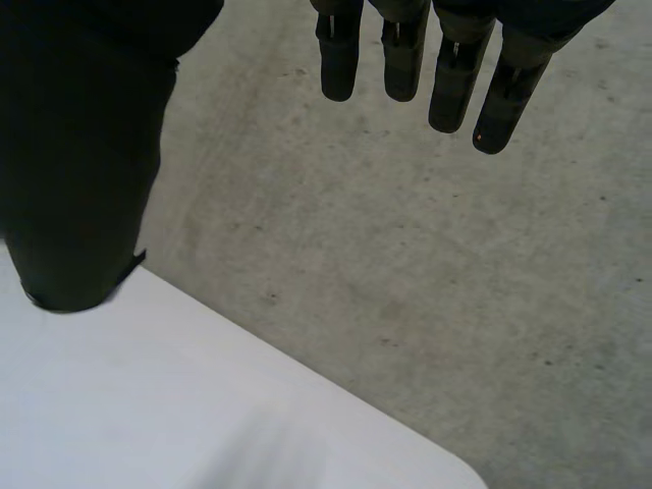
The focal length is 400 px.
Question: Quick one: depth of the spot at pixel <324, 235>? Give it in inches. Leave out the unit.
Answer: 26.1

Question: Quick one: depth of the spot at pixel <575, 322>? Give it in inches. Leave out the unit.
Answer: 24.0

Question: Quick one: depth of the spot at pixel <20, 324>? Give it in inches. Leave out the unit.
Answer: 16.9

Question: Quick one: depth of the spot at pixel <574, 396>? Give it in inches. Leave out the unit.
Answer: 24.3

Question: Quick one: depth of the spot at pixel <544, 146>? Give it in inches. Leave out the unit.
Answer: 23.4

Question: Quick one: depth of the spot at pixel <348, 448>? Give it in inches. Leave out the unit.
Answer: 20.7

